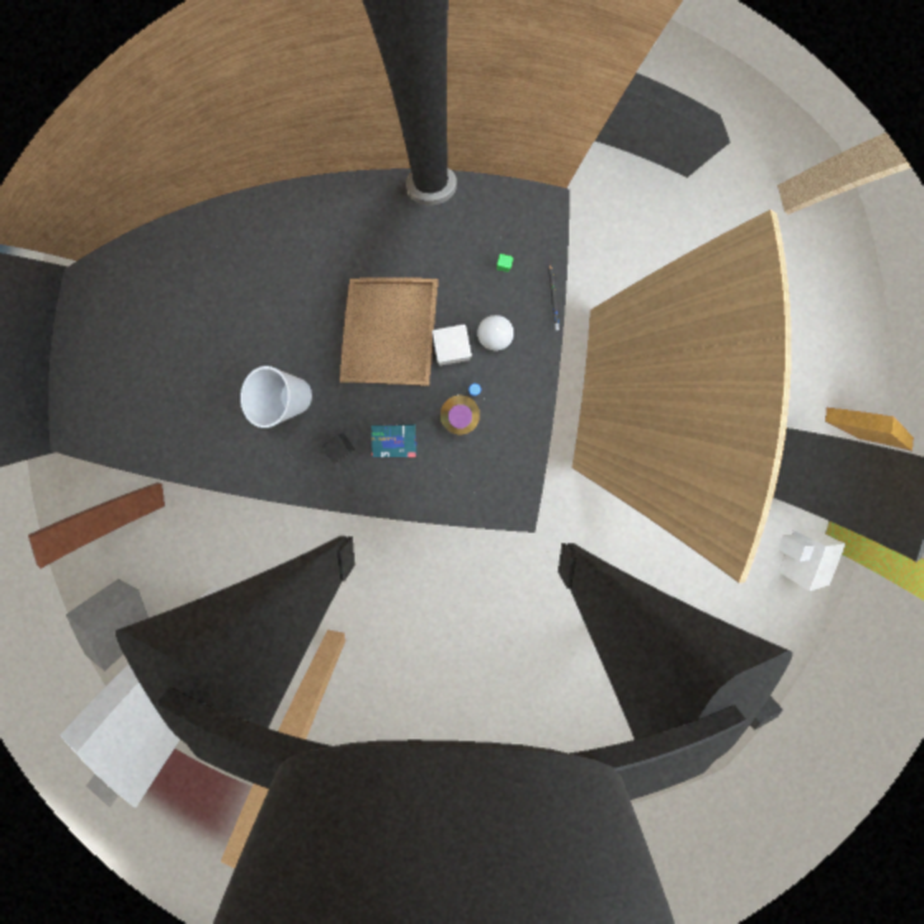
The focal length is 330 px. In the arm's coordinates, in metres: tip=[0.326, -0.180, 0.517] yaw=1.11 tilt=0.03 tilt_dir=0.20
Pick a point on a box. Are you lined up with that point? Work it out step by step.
Box: at (393, 439)
Where the gripper would land: (456, 438)
Offset right in the picture ≈ -0.101 m
Offset up in the picture ≈ -0.002 m
Picture right, in the arm's axes = (cos(yaw), sin(yaw)) = (cos(1.11), sin(1.11)) = (0.445, 0.896)
Picture up, in the arm's axes = (-sin(yaw), cos(yaw)) = (-0.896, 0.445)
Move = offset right × picture right + offset up × picture up = -0.101 × (0.445, 0.896) + (-0.002) × (-0.896, 0.445) = (-0.043, -0.091) m
New position = tip + move = (0.326, -0.180) + (-0.043, -0.091) = (0.283, -0.271) m
Distance to move = √((-0.043)² + (-0.091)²) = 0.101 m
Lined up (within 0.02 m)? 0.101 ≥ 0.02, so no
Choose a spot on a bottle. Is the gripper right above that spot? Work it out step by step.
Bottle: at (459, 414)
Where the gripper would land: (456, 438)
Offset right in the picture ≈ 0.003 m
Offset up in the picture ≈ 0.046 m
Picture right, in the arm's axes = (cos(yaw), sin(yaw)) = (cos(1.11), sin(1.11)) = (0.445, 0.896)
Picture up, in the arm's axes = (-sin(yaw), cos(yaw)) = (-0.896, 0.445)
Move = offset right × picture right + offset up × picture up = 0.003 × (0.445, 0.896) + 0.046 × (-0.896, 0.445) = (-0.040, 0.023) m
New position = tip + move = (0.326, -0.180) + (-0.040, 0.023) = (0.286, -0.157) m
Distance to move = √((-0.040)² + 0.023²) = 0.046 m
Lined up (within 0.02 m)? 0.046 ≥ 0.02, so no
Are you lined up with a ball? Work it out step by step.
Ball: at (495, 332)
Where the gripper would land: (456, 438)
Offset right in the picture ≈ 0.053 m
Offset up in the picture ≈ 0.168 m
Picture right, in the arm's axes = (cos(yaw), sin(yaw)) = (cos(1.11), sin(1.11)) = (0.445, 0.896)
Picture up, in the arm's axes = (-sin(yaw), cos(yaw)) = (-0.896, 0.445)
Move = offset right × picture right + offset up × picture up = 0.053 × (0.445, 0.896) + 0.168 × (-0.896, 0.445) = (-0.127, 0.122) m
New position = tip + move = (0.326, -0.180) + (-0.127, 0.122) = (0.199, -0.058) m
Distance to move = √((-0.127)² + 0.122²) = 0.176 m
Lined up (within 0.02 m)? 0.176 ≥ 0.02, so no
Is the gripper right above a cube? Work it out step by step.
Cube: at (451, 345)
Where the gripper would land: (456, 438)
Offset right in the picture ≈ -0.012 m
Offset up in the picture ≈ 0.146 m
Picture right, in the arm's axes = (cos(yaw), sin(yaw)) = (cos(1.11), sin(1.11)) = (0.445, 0.896)
Picture up, in the arm's axes = (-sin(yaw), cos(yaw)) = (-0.896, 0.445)
Move = offset right × picture right + offset up × picture up = -0.012 × (0.445, 0.896) + 0.146 × (-0.896, 0.445) = (-0.136, 0.054) m
New position = tip + move = (0.326, -0.180) + (-0.136, 0.054) = (0.190, -0.126) m
Distance to move = √((-0.136)² + 0.054²) = 0.146 m
Lined up (within 0.02 m)? 0.146 ≥ 0.02, so no
